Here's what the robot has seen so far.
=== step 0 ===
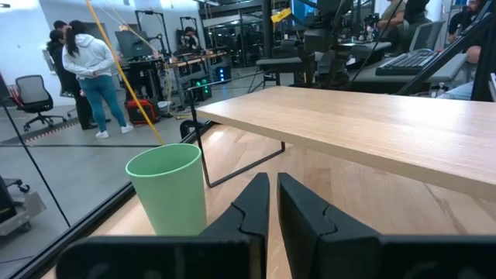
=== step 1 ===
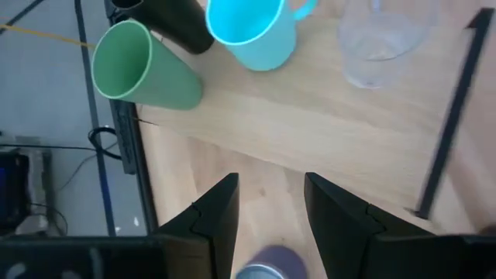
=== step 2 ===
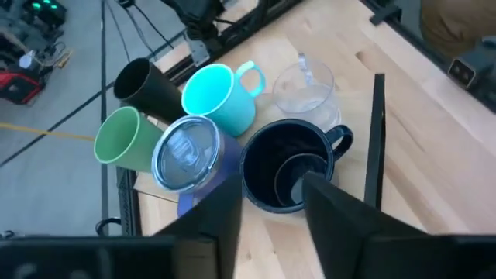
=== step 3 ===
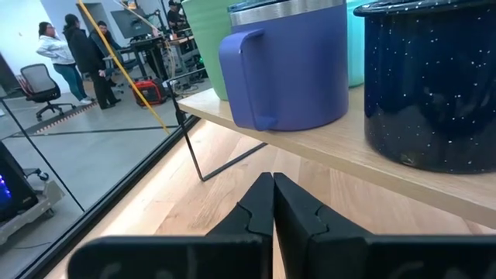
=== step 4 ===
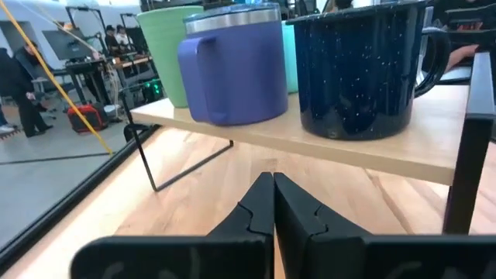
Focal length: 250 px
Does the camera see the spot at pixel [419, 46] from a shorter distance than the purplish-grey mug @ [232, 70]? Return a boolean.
true

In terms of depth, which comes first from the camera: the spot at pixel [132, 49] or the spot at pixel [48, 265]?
the spot at pixel [48, 265]

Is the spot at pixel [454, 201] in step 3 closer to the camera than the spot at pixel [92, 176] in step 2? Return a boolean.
true

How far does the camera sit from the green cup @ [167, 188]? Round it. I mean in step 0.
about 0.3 m

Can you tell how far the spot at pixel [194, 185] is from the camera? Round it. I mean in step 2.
about 0.3 m

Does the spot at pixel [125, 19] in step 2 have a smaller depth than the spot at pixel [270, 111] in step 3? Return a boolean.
false

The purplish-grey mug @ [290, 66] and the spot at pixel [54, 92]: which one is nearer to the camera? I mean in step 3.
the purplish-grey mug @ [290, 66]

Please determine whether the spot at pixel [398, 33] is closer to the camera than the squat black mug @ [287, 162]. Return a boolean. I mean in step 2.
false

